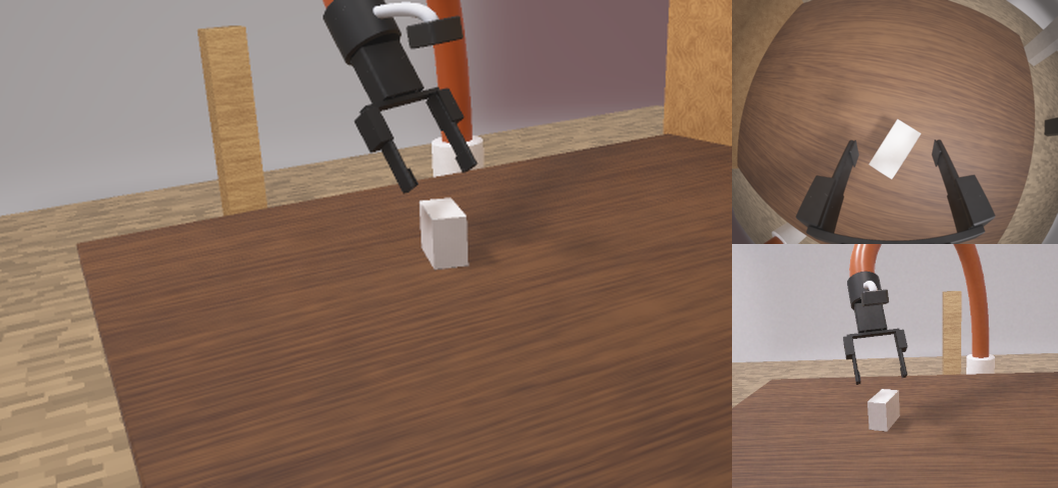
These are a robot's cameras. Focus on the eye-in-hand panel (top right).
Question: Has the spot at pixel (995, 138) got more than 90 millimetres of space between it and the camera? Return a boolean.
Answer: True

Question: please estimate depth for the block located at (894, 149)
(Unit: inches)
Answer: 6.7

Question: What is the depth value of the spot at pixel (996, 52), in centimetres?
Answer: 24.8

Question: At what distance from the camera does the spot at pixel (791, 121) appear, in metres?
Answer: 0.245

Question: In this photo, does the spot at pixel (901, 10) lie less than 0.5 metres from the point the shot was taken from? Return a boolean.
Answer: True

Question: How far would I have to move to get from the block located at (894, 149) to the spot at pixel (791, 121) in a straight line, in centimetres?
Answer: 26.2

